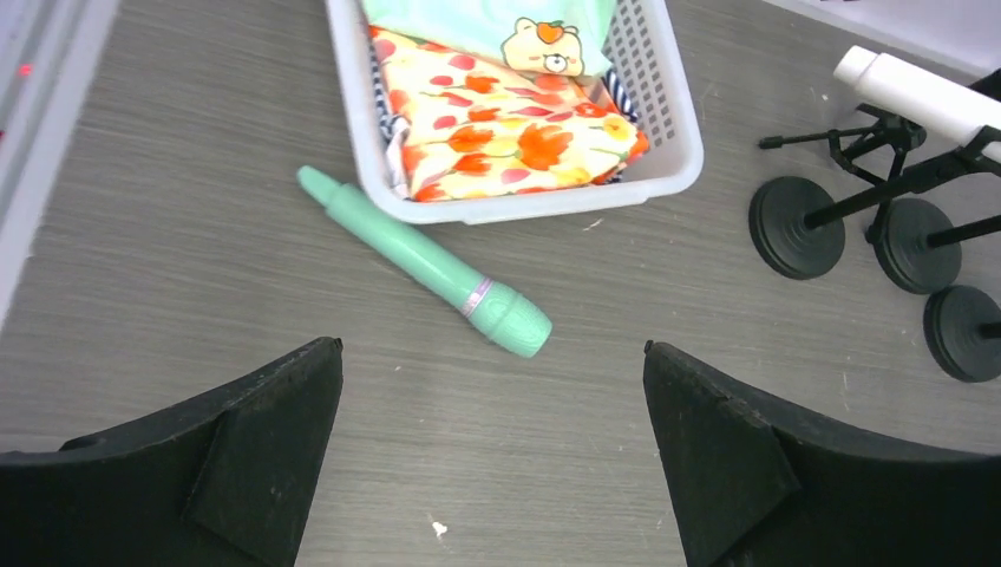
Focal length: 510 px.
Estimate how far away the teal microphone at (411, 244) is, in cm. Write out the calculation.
Physical span ≈ 23.2 cm
Opposite edges: (308, 166), (542, 345)
Span in pixels = √((542 − 308)² + (345 − 166)²) = 295 px
Depth = focal length × physical span ÷ span in pixels = 510 × 23.2 ÷ 295 = 40.1 cm
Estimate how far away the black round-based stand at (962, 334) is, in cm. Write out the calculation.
Physical span ≈ 10.4 cm
Opposite edges: (962, 286), (962, 380)
Span in pixels = 380 − 286 = 94 px
Depth = focal length × physical span ÷ span in pixels = 510 × 10.4 ÷ 94 = 56.4 cm
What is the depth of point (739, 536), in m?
0.090
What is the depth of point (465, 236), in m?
0.445
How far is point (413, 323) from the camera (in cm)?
42.0
